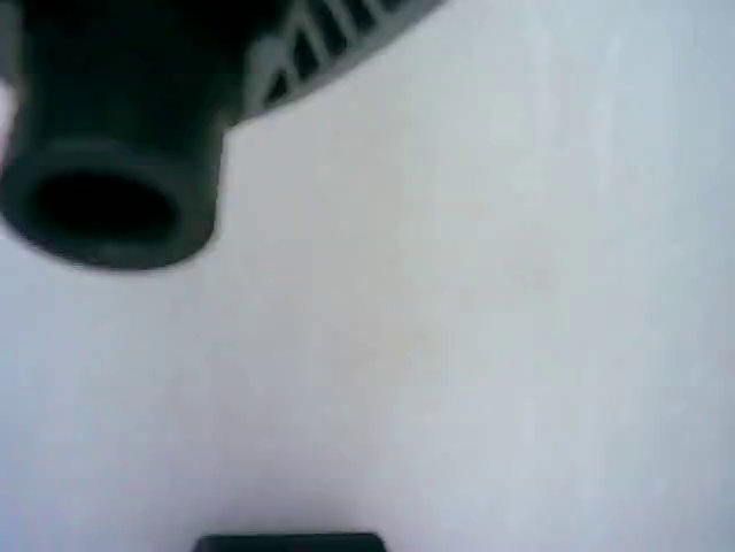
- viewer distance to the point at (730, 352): 19.3 centimeters.
